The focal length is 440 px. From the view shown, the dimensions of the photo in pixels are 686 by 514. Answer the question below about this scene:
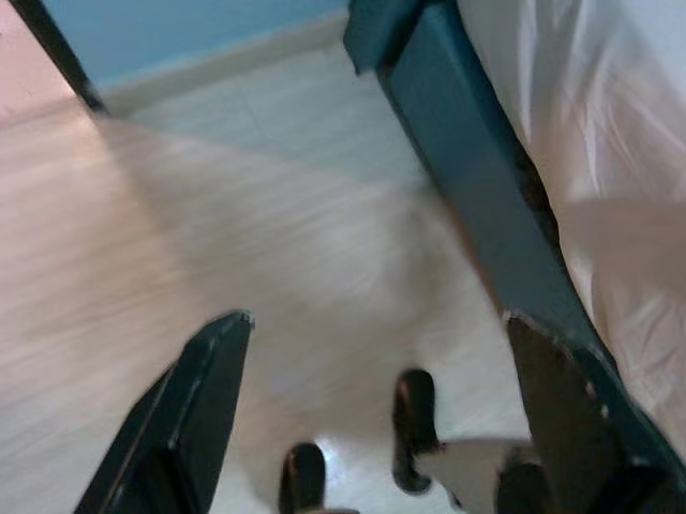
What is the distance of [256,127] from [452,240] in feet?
1.402

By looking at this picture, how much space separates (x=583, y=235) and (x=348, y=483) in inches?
18.79

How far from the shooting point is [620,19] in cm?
39.8

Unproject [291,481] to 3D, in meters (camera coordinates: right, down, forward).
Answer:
(-0.079, 0.321, 0.616)

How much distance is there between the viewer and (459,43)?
0.599 m

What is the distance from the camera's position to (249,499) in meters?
0.612

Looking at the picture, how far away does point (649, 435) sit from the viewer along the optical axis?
67mm

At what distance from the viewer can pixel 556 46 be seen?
1.469 feet

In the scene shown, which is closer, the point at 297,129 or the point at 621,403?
the point at 621,403

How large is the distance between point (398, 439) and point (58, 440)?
19.09 inches

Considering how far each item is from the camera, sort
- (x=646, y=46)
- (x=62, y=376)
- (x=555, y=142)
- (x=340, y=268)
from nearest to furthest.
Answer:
(x=646, y=46)
(x=555, y=142)
(x=62, y=376)
(x=340, y=268)

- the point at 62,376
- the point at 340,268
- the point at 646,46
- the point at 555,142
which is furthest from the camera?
the point at 340,268

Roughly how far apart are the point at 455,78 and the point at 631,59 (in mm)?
257

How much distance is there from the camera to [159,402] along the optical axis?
73 mm

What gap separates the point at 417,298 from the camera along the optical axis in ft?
2.547

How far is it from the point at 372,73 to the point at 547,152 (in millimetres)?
478

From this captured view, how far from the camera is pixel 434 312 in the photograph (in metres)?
0.774

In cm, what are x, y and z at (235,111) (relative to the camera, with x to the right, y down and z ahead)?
(-20.8, -27.1, 80.9)

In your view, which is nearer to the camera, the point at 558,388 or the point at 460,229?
the point at 558,388

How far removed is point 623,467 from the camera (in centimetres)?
6.5

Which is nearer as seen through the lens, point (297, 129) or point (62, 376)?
point (62, 376)

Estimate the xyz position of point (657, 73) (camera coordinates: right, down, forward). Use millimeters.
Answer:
(281, -166, 389)

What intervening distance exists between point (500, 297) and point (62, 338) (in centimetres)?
72.7
